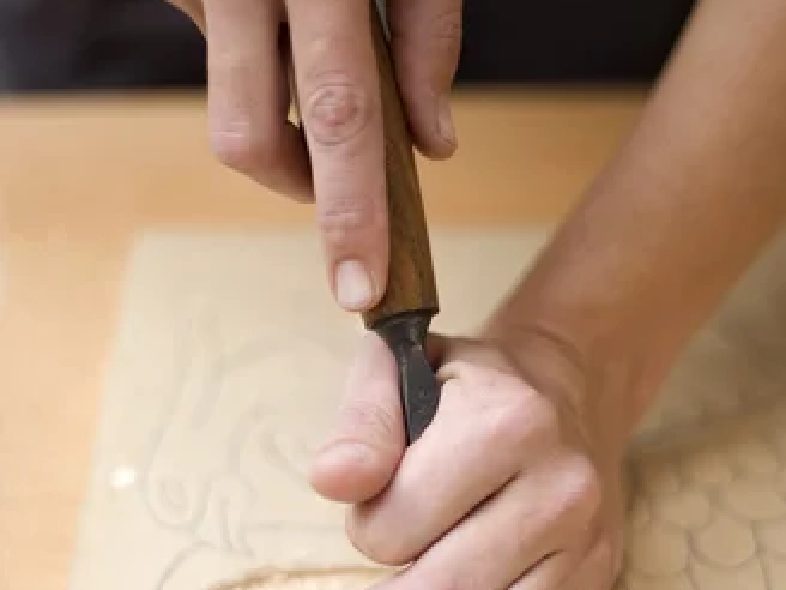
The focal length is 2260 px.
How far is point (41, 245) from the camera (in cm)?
80.9
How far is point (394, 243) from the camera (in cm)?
61.4
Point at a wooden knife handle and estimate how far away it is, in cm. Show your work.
Location: (401, 205)
Edge pixels: (372, 3), (410, 310)
Span in pixels = √((410 - 372)² + (310 - 3)²) = 309 px
Real span ≈ 8.5 cm
Distance = focal length × real span / span in pixels = 2260 × 8.5 / 309 = 62.2 cm
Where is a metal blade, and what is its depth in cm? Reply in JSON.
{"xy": [420, 413], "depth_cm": 63.4}
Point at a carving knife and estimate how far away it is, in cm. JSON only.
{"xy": [415, 360], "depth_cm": 63.4}
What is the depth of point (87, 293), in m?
0.79
